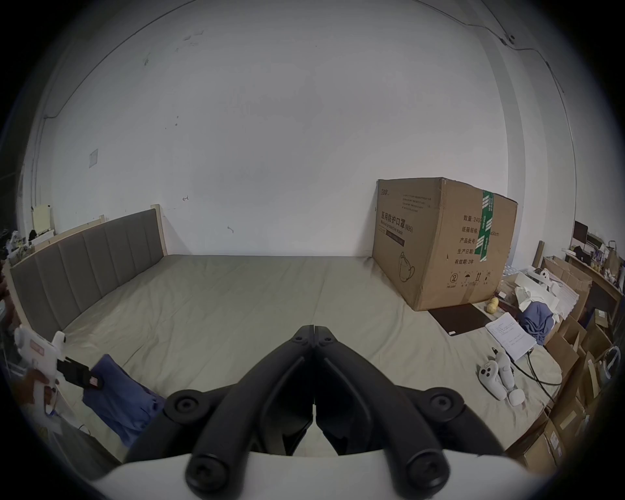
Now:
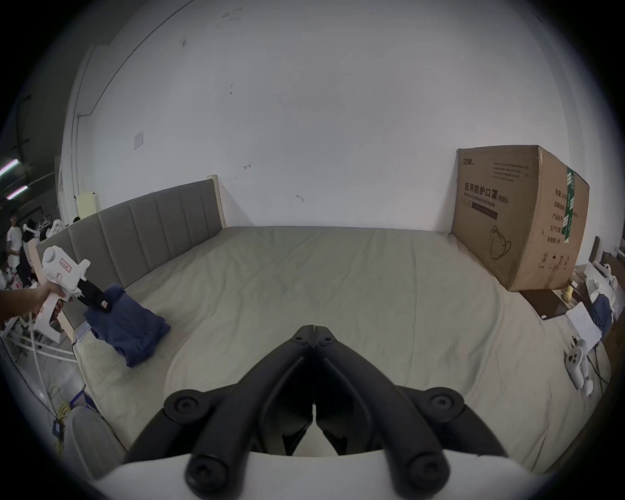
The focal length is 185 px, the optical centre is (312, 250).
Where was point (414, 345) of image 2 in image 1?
hidden
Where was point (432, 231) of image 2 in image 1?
[352, 256]
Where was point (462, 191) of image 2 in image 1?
[379, 219]
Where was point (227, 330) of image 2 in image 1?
[162, 348]
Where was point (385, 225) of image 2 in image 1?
[308, 253]
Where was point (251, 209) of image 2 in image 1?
[189, 238]
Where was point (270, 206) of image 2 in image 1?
[205, 236]
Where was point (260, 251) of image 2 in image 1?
[192, 280]
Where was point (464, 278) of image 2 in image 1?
[366, 302]
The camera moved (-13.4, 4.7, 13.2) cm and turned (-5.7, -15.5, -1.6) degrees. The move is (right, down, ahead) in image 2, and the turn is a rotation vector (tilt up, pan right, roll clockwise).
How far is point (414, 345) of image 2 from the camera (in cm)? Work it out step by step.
Match in image 1: hidden, so can't triangulate
Estimated depth ≈ 31.0 cm
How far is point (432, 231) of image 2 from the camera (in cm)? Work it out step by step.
Match in image 1: (352, 256)
Lens distortion: too large to triangulate
Estimated depth ≈ 93.5 cm
